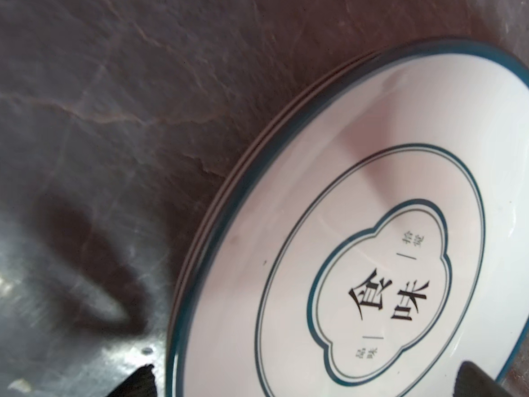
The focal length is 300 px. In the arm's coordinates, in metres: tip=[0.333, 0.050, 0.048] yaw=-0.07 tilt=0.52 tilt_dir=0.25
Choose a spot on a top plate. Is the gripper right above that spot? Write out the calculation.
Top plate: pixel (364, 272)
Where the gripper would land: (278, 334)
Offset right in the picture: about 0.041 m
Offset up in the picture: about 0.013 m
Picture right, in the arm's axes = (cos(yaw), sin(yaw)) = (cos(-0.07), sin(-0.07)) = (0.998, -0.070)
Picture up, in the arm's axes = (-sin(yaw), cos(yaw)) = (0.070, 0.998)
Move = offset right * picture right + offset up * picture up = 0.041 * (0.998, -0.070) + 0.013 * (0.070, 0.998) = (0.042, 0.010) m
New position = tip + move = (0.333, 0.050) + (0.042, 0.010) = (0.375, 0.060) m
Length of the move = sqrt(0.042^2 + 0.010^2) = 0.043 m
Lined up (within 0.02 m)? 0.043 >= 0.02, so no
